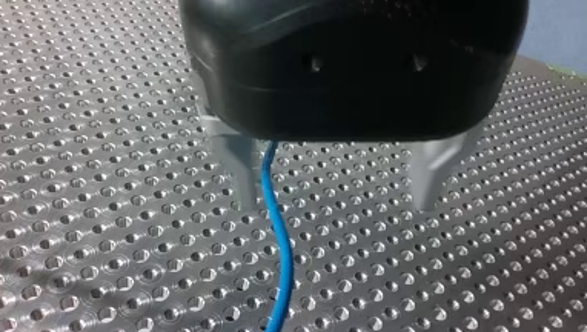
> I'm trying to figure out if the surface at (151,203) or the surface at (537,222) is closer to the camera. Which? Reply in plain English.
Out of the surface at (151,203) and the surface at (537,222), closest to the camera is the surface at (151,203).
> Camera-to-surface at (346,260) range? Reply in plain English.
Measured from the camera, the surface at (346,260) is 306 millimetres away.
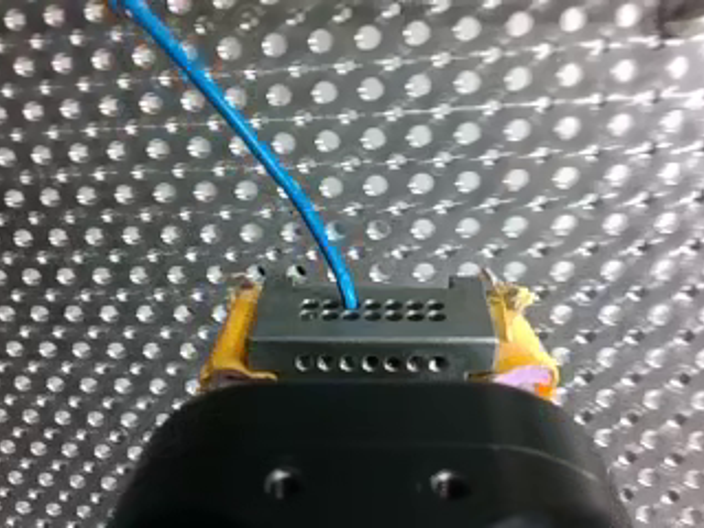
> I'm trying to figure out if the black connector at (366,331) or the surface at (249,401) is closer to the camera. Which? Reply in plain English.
Out of the black connector at (366,331) and the surface at (249,401), closest to the camera is the surface at (249,401).
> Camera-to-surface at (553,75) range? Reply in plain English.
Measured from the camera, the surface at (553,75) is 263 millimetres away.
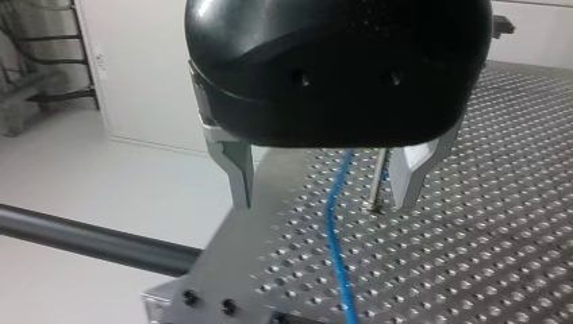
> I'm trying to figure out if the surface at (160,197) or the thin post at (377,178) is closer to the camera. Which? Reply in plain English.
Out of the surface at (160,197) and the thin post at (377,178), closest to the camera is the thin post at (377,178).
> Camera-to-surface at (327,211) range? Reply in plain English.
Measured from the camera, the surface at (327,211) is 399 millimetres away.
